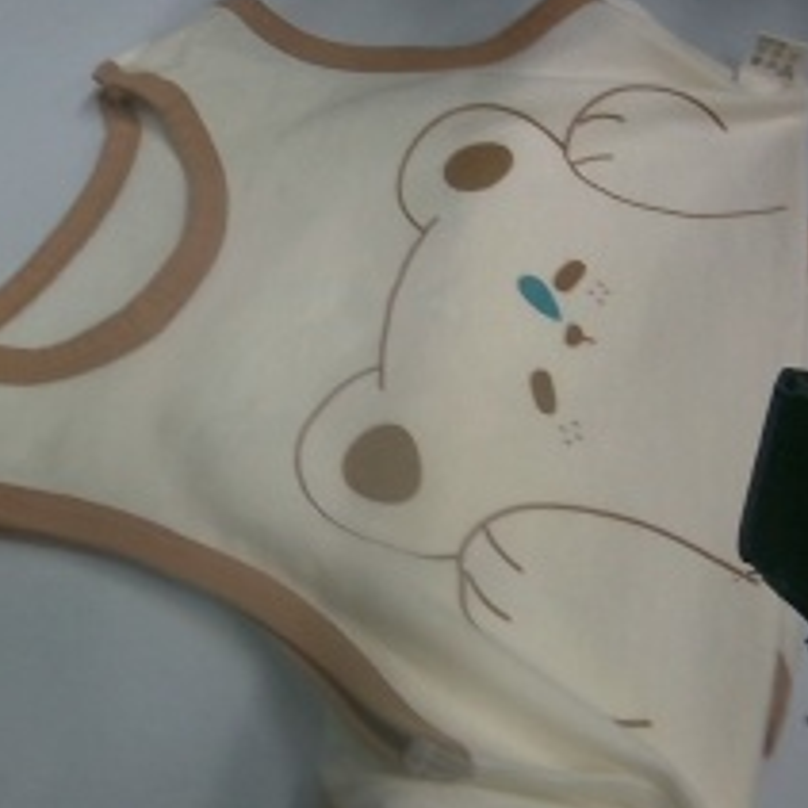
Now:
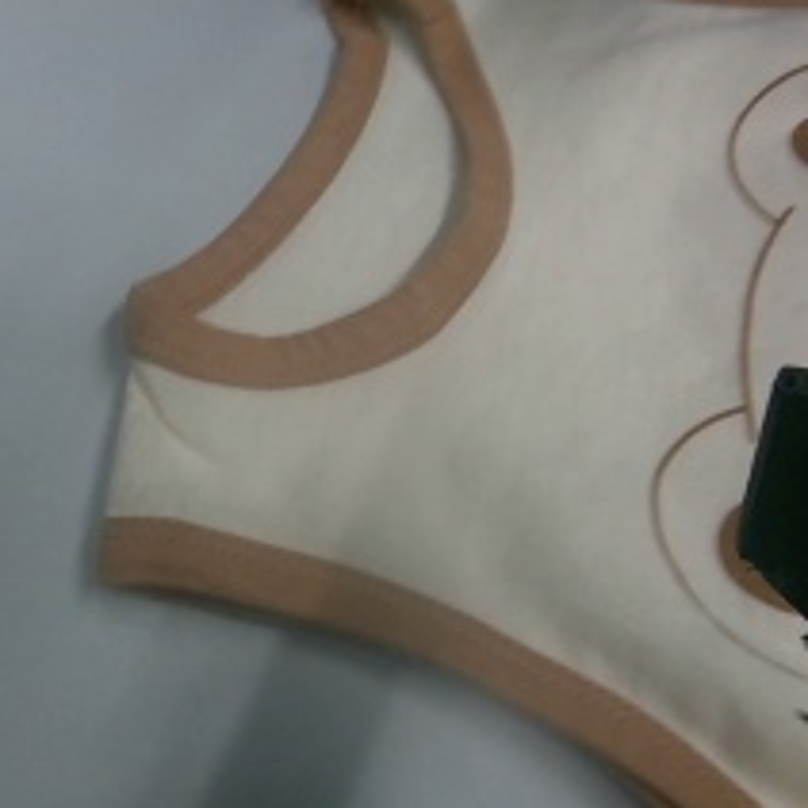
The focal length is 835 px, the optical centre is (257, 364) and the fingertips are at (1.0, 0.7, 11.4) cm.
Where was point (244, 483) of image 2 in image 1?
[7, 447]
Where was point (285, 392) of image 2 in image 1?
[41, 385]
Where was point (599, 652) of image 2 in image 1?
[242, 539]
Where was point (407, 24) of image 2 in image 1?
[156, 114]
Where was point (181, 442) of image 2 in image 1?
out of view
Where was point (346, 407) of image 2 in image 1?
[85, 393]
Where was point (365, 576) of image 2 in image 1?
[88, 503]
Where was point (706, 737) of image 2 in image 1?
[307, 587]
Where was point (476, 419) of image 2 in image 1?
[180, 393]
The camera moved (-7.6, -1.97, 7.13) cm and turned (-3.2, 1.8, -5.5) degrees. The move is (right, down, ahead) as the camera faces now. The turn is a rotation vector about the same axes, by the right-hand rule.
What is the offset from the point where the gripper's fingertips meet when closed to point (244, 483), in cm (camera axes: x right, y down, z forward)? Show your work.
Match in image 1: (7, 447)
Lens distortion: small
With the camera's turn undone = (7, 447) rotated by (3.2, -1.8, 5.5) degrees = (-26, 375)
Disparity in x = -26 - 244 = -270 px
Pixels from centre = -26 - 257 = -283 px
Depth = (focal length * move right - pixels from centre * move ahead) / disparity = (835 * (-7.6) - (-283) * 7.13) / (-270) = (-6346 - (-2017.79)) / (-270) = -4328.21 / (-270) = 16.0 cm
Right of the camera = (x - centre x) * depth / focal length = (244 - 257) * 16.0 / 835 = -0.2 cm
Down from the camera = (y - centre y) * depth / focal length = (483 - 364) * 16.0 / 835 = 2.3 cm
From the fingertips = (right, down, depth) - fingertips = (-0.2, 2.3, 16.0) - (1.0, 0.7, 11.4) = (-1.2, 1.6, 4.6) cm
Between the fingers? no
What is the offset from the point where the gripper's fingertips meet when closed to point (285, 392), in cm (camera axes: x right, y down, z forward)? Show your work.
Match in image 1: (41, 385)
Lens distortion: small
With the camera's turn undone = (41, 385) rotated by (3.2, -1.8, 5.5) degrees = (14, 316)
Disparity in x = 14 - 285 = -271 px
Pixels from centre = 14 - 257 = -243 px
Depth = (focal length * move right - pixels from centre * move ahead) / disparity = (835 * (-7.6) - (-243) * 7.13) / (-271) = (-6346 - (-1732.59)) / (-271) = -4613.41 / (-271) = 17.0 cm
Right of the camera = (x - centre x) * depth / focal length = (285 - 257) * 17.0 / 835 = 0.6 cm
Down from the camera = (y - centre y) * depth / focal length = (392 - 364) * 17.0 / 835 = 0.6 cm
From the fingertips = (right, down, depth) - fingertips = (0.6, 0.6, 17.0) - (1.0, 0.7, 11.4) = (-0.4, -0.1, 5.6) cm
Between the fingers? no
